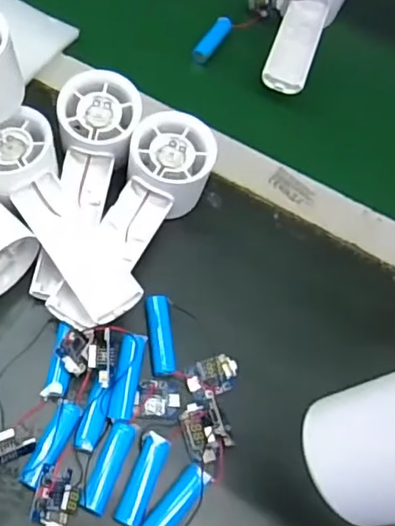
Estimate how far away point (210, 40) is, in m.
0.494
